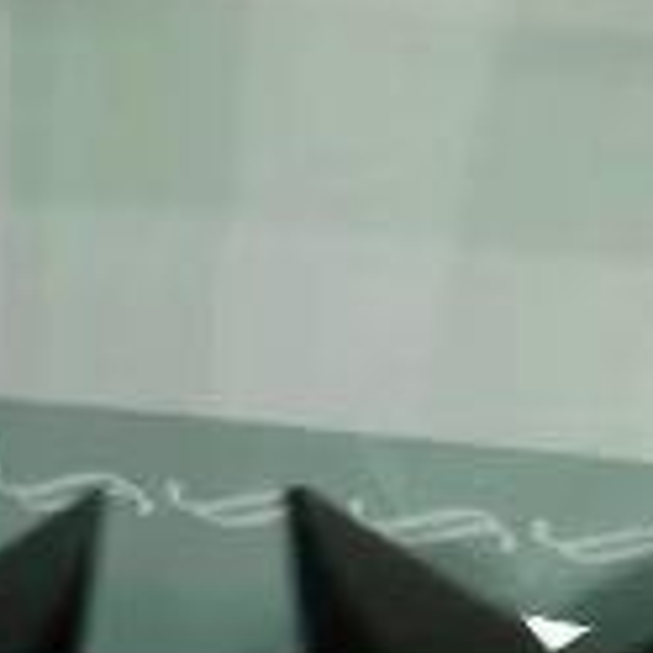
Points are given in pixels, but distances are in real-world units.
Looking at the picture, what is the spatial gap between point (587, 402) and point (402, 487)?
4.2cm

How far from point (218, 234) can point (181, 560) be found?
0.252 ft

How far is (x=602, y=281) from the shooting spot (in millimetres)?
243

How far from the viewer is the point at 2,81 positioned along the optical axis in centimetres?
21.7

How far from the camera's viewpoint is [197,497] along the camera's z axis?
258mm

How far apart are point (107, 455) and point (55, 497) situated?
0.052 feet

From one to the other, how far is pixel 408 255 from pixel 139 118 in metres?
0.06

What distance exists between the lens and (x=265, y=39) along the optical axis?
0.714ft

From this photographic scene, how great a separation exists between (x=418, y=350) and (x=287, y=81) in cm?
6.1

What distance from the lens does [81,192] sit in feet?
0.74

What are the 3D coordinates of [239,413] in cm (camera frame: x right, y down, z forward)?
(-1.8, 1.8, 25.1)

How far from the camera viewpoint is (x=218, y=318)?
24.0 cm

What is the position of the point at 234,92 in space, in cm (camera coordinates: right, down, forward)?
(-1.7, -4.3, 22.1)

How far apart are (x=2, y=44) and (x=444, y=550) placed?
14.1 centimetres

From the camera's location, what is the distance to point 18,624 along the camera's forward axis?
0.461 feet

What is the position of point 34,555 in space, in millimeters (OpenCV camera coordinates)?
(-40, 31, 162)

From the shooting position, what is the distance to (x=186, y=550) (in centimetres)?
26.3

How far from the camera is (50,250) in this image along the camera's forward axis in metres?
0.23
